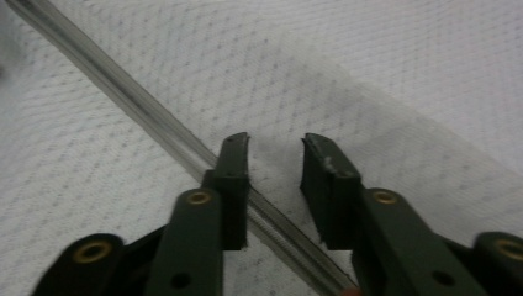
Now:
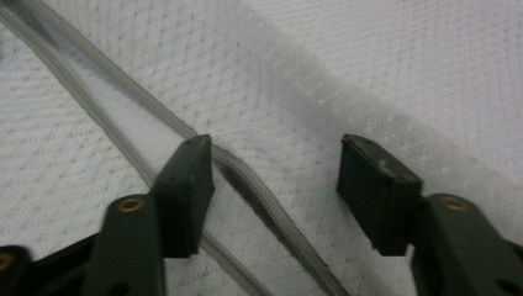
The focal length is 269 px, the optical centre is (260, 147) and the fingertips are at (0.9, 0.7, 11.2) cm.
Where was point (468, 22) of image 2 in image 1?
[480, 20]
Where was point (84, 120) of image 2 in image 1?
[123, 119]
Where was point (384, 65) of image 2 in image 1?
[401, 64]
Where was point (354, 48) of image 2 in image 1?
[372, 47]
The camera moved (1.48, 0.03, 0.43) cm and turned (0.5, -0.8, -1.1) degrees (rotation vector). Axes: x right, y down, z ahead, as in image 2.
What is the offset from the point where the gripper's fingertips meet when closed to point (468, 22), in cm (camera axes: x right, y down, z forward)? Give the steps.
Same point in image 1: (480, 20)
Lens distortion: small
With the camera's turn undone = (480, 20) rotated by (-0.5, 0.8, 1.1) degrees = (488, 26)
Disparity in x = 488 - 468 = 20 px
Pixels from centre = 488 - 260 = 228 px
Depth = (focal length * move right - pixels from centre * move ahead) / disparity = (269 * 1.48 - 228 * 0.43) / 20 = (398.12 - 98.04) / 20 = 300.08 / 20 = 15.0 cm
Right of the camera = (x - centre x) * depth / focal length = (468 - 260) * 15.0 / 269 = 11.6 cm
Down from the camera = (y - centre y) * depth / focal length = (22 - 147) * 15.0 / 269 = -7.0 cm
From the fingertips = (right, down, depth) - fingertips = (11.6, -7.0, 15.0) - (0.9, 0.7, 11.2) = (10.7, -7.7, 3.8) cm
Between the fingers? no
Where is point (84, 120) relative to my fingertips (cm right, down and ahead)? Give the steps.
Same point in image 1: (123, 119)
Lens distortion: small
With the camera's turn undone = (123, 119) rotated by (-0.5, 0.8, 1.1) degrees = (128, 119)
Disparity in x = 128 - 84 = 44 px
Pixels from centre = 128 - 260 = -132 px
Depth = (focal length * move right - pixels from centre * move ahead) / disparity = (269 * 1.48 - (-132) * 0.43) / 44 = (398.12 - (-56.76)) / 44 = 454.88 / 44 = 10.3 cm
Right of the camera = (x - centre x) * depth / focal length = (84 - 260) * 10.3 / 269 = -6.7 cm
Down from the camera = (y - centre y) * depth / focal length = (120 - 147) * 10.3 / 269 = -1.0 cm
From the fingertips = (right, down, depth) - fingertips = (-6.7, -1.0, 10.3) - (0.9, 0.7, 11.2) = (-7.6, -1.7, -0.9) cm
Between the fingers? no
